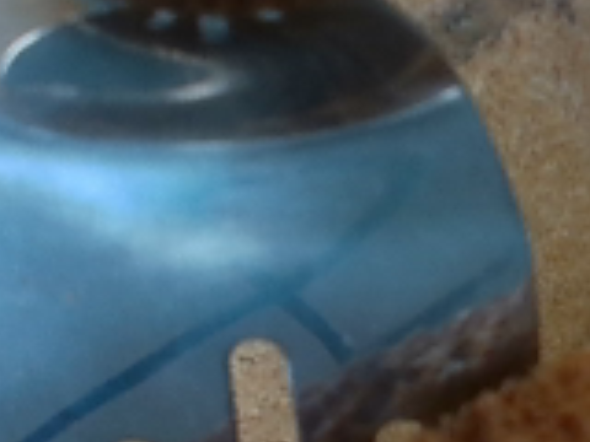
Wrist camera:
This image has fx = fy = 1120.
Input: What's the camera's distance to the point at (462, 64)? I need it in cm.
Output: About 20.7 cm.
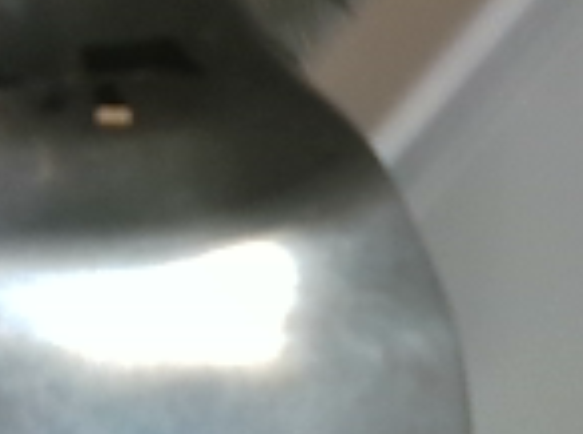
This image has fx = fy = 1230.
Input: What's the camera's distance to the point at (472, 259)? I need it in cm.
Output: About 19.6 cm.
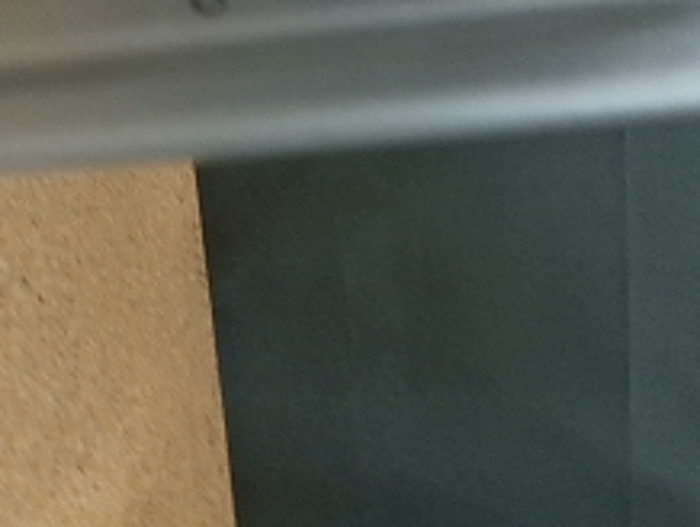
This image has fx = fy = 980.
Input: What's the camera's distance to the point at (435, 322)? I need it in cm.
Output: About 46.3 cm.
